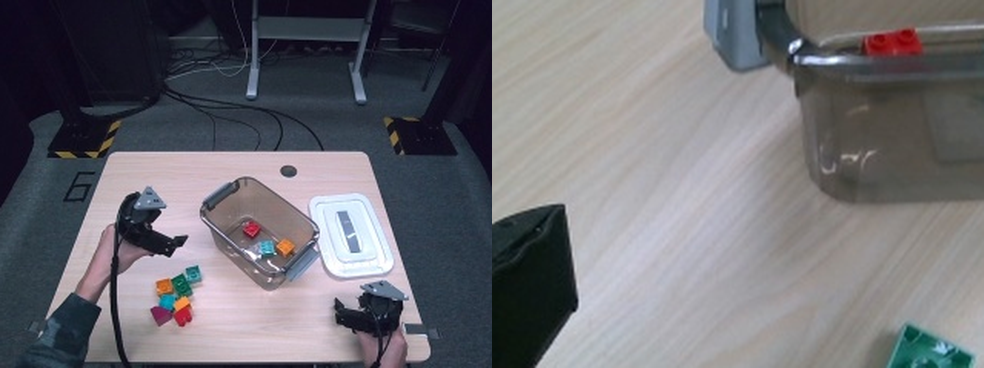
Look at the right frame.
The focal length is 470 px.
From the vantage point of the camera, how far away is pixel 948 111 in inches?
6.38

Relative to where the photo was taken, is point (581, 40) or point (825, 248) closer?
point (825, 248)

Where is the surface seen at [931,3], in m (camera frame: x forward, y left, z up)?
(0.319, -0.133, 0.124)

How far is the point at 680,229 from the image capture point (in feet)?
0.874

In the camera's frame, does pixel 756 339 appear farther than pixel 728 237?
No

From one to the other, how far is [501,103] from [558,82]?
0.040 m

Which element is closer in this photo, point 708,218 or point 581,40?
point 708,218

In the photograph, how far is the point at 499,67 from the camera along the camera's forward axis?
13.62 inches

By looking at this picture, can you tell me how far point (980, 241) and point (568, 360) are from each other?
0.730 feet

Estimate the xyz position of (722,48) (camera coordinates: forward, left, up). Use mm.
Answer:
(180, 6, 52)

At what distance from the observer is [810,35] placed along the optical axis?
1.025ft

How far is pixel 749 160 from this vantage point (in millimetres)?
282

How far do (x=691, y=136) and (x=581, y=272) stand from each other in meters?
0.103

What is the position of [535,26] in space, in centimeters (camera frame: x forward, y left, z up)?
(36.2, 15.1, 11.8)

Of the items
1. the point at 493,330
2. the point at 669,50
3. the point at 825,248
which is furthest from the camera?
the point at 669,50

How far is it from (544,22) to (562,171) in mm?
138

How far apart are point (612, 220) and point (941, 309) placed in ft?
0.609

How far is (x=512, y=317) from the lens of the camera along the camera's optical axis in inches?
2.80

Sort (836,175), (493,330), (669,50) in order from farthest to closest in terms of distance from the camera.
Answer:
(669,50), (836,175), (493,330)

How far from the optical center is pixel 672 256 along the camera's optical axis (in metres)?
0.259

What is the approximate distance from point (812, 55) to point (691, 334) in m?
0.156

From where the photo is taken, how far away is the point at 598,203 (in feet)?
0.923

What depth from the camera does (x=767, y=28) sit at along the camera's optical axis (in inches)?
6.09
